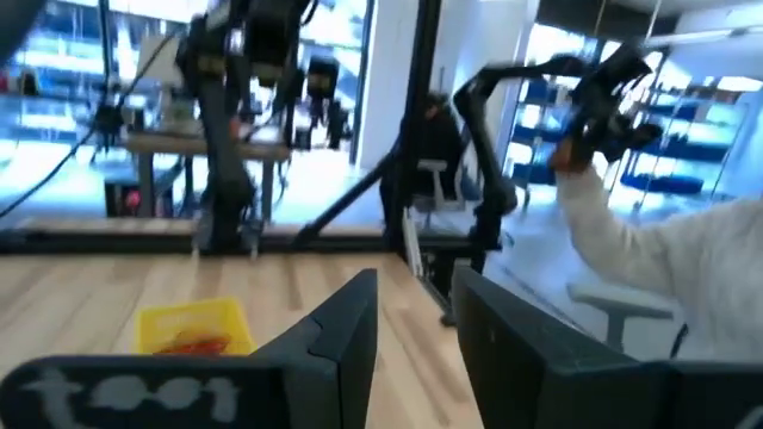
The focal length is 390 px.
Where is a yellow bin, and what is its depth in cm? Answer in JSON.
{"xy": [212, 316], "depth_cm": 50.5}
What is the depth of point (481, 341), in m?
0.084
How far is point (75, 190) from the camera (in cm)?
294.7
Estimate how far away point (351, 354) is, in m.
0.063
